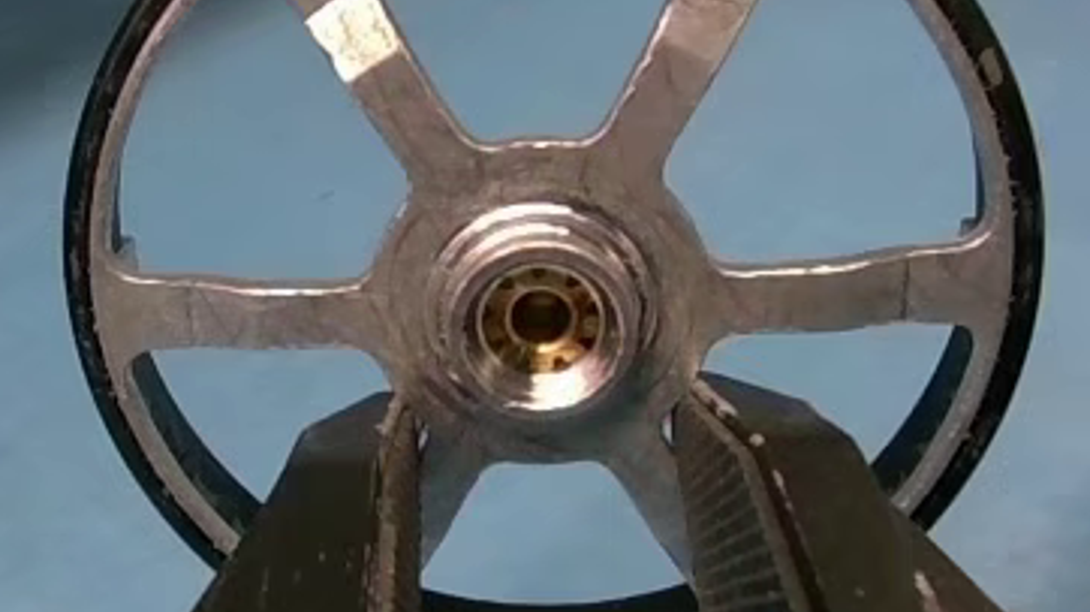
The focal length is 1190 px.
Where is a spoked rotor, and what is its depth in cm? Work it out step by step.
Location: (540, 299)
Opposite edges: (74, 164), (1037, 182)
Size in pixels = √((1037 − 74)² + (182 − 164)²) = 963 px
True size ≈ 8.2 cm
Distance = focal length × true size ÷ size in pixels = 1190 × 8.2 ÷ 963 = 10.1 cm
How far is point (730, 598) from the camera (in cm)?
8.0
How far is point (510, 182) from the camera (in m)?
0.098
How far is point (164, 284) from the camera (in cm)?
10.4
